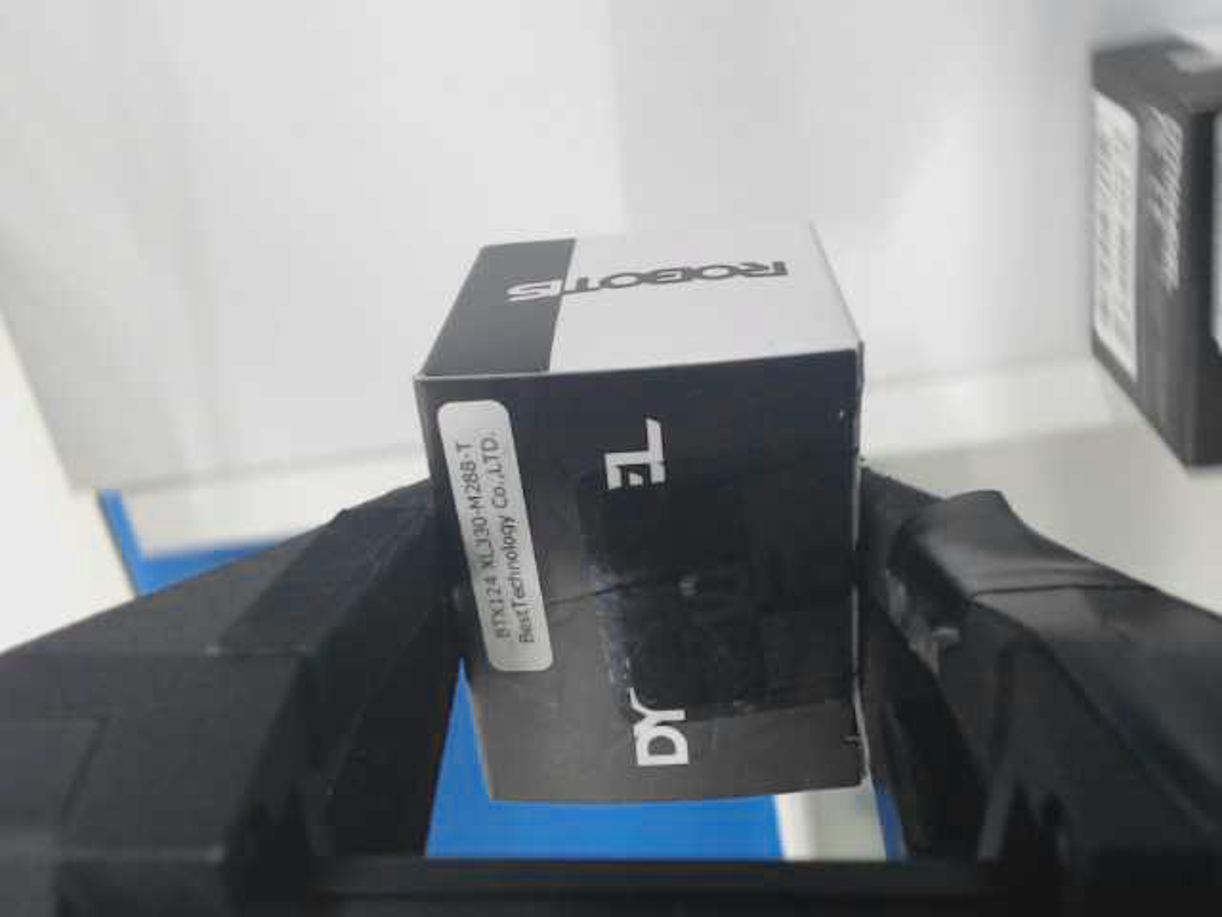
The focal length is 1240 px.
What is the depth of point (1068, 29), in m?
0.220
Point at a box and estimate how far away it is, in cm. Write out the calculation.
Position in the image: (638, 400)
Opposite edges: (443, 531), (855, 503)
Apparent size = √((855 - 443)² + (531 - 503)²) = 413 px
Physical size ≈ 4.5 cm
Distance from the camera = focal length · physical size / apparent size = 1240 · 4.5 / 413 = 13.5 cm
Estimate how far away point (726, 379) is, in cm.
12.8
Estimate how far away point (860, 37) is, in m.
0.226
